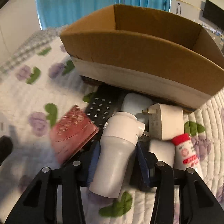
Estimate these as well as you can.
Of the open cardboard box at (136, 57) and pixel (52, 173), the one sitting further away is the open cardboard box at (136, 57).
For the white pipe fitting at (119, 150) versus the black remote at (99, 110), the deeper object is the black remote.
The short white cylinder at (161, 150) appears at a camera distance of 4.6 inches.
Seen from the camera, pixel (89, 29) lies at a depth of 5.3 inches.
